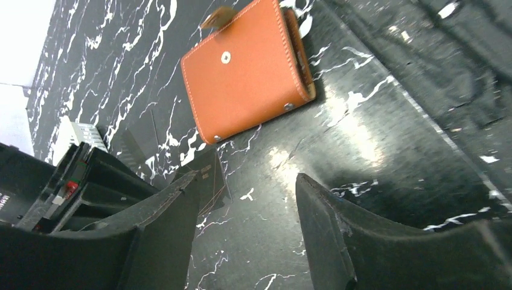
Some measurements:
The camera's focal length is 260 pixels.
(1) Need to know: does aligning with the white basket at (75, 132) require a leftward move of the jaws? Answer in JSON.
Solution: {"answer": true}
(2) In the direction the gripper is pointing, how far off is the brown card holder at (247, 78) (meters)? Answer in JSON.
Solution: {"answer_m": 0.076}
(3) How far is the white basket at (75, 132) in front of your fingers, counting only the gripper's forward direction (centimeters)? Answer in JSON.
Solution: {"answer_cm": 17.0}
